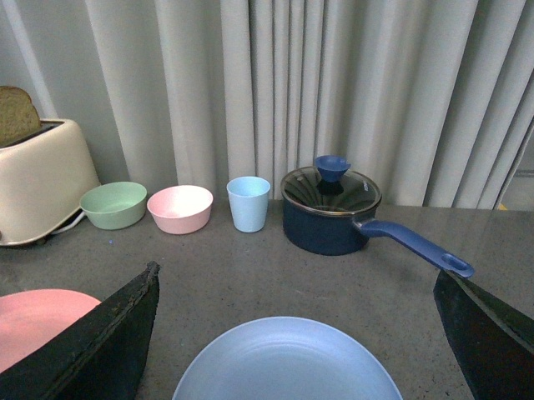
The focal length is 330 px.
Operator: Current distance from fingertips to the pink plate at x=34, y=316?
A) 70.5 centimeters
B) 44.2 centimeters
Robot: B
